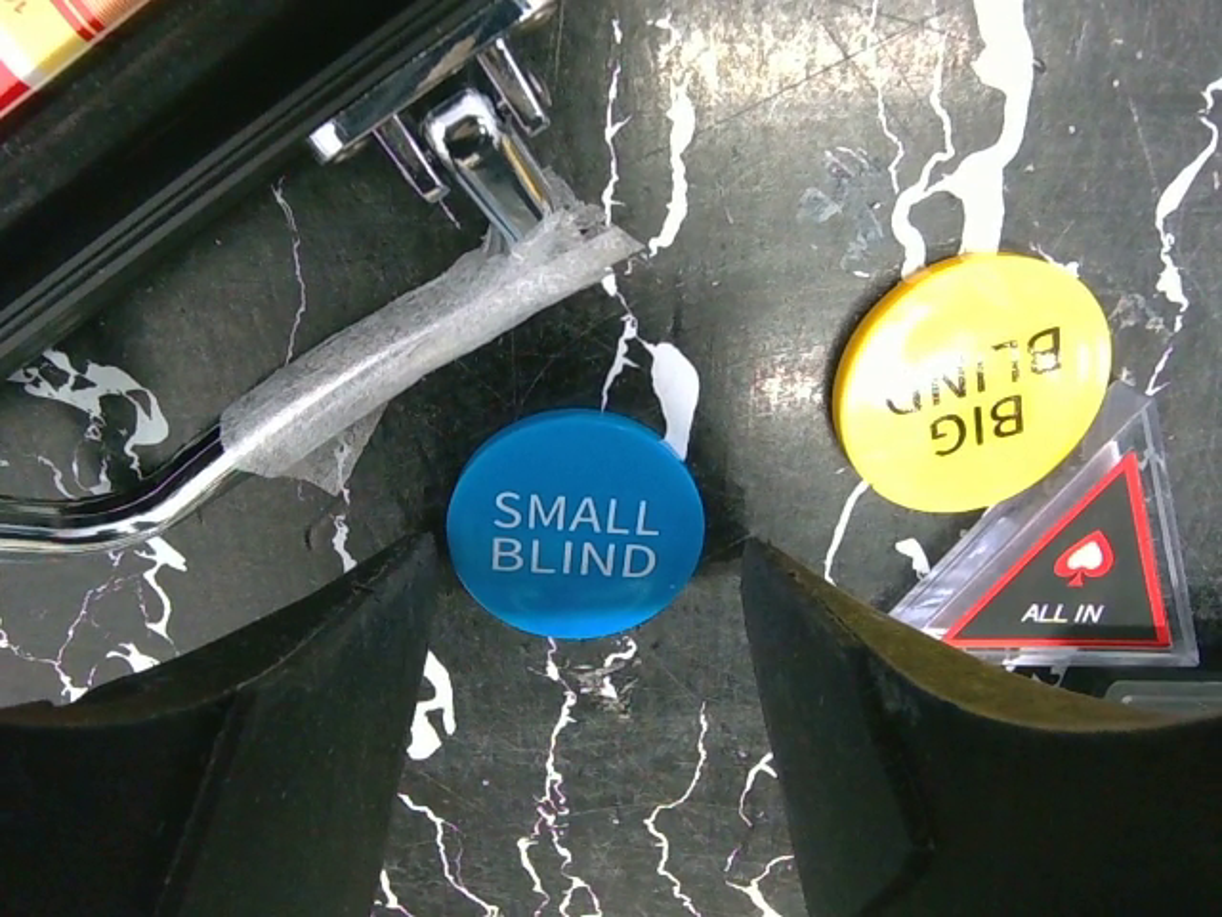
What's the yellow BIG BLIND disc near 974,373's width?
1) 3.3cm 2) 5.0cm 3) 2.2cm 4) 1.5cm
2

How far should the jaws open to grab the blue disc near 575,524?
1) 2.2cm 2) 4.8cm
2

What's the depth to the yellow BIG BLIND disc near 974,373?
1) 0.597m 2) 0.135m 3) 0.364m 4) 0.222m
2

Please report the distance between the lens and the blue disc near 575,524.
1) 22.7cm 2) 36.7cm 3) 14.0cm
3

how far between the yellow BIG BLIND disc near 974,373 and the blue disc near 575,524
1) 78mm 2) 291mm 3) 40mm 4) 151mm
1

